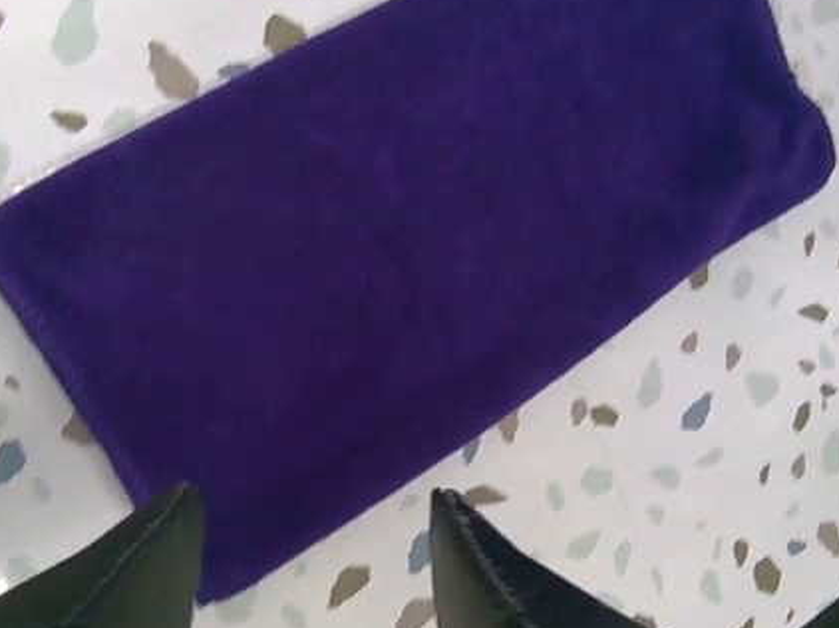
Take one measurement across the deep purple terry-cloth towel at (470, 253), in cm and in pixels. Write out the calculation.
Physical span ≈ 14.6 cm
Endpoints: (327, 34), (553, 378)
Apparent span = √((553 − 327)² + (378 − 34)²) = 412 px
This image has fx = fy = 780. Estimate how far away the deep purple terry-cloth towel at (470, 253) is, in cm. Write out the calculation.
Distance from the camera = focal length × physical span / apparent span = 780 × 14.6 / 412 = 27.6 cm
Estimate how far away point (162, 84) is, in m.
0.246
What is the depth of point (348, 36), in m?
0.254
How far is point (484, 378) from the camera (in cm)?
28.3
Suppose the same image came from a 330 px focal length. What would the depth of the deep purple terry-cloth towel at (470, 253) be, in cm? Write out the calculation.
Distance from the camera = focal length × physical span / apparent span = 330 × 14.6 / 412 = 11.7 cm
